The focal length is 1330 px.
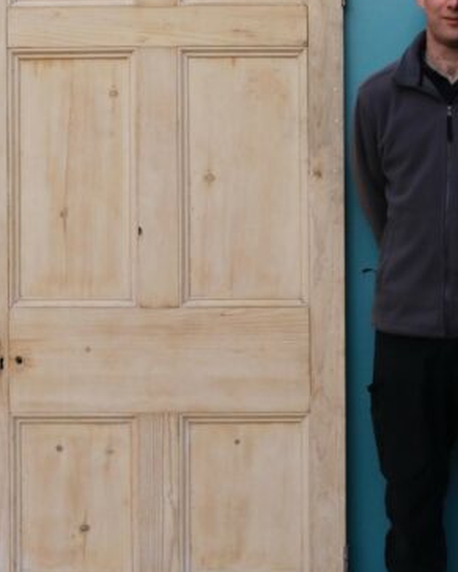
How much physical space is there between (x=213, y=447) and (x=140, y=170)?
744mm

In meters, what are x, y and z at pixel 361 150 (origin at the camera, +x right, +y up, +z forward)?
(0.33, 0.34, 3.37)

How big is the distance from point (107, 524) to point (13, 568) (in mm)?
274

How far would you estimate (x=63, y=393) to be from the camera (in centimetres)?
348

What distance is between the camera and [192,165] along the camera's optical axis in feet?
11.3

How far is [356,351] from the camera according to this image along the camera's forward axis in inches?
138

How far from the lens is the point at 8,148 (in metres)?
3.45

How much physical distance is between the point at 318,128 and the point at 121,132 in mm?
508

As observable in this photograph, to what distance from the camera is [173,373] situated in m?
3.46

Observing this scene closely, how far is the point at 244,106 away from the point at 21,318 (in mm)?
799

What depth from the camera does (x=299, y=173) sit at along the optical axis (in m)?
3.43

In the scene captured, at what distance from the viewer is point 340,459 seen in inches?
136

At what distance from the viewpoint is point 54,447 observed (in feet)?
11.5

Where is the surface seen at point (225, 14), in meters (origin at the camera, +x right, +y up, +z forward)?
(-0.01, 0.69, 3.41)

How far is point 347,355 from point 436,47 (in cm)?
83

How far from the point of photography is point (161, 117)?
3.43 m

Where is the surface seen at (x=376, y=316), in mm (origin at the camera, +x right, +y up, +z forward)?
(373, -77, 3356)

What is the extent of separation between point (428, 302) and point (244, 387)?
1.78 ft
